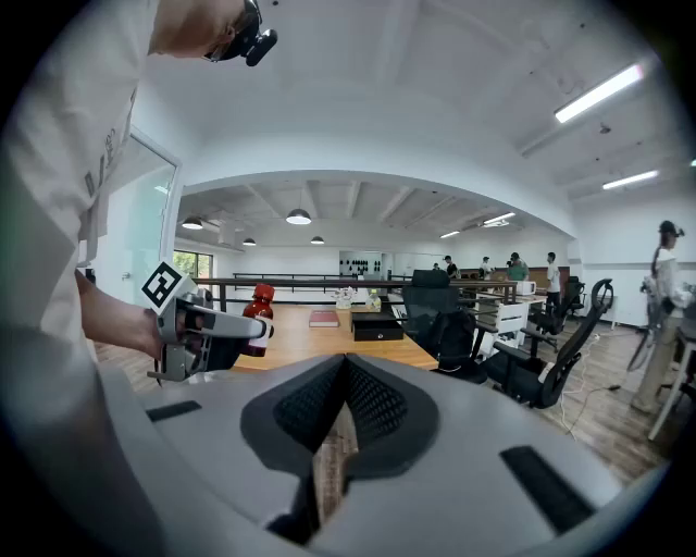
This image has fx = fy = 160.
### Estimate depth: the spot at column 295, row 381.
Roughly 7.3 cm.

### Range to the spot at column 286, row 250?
About 665.3 cm.

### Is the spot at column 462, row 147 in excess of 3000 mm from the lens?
No

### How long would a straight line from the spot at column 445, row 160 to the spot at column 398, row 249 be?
Approximately 525.1 cm.

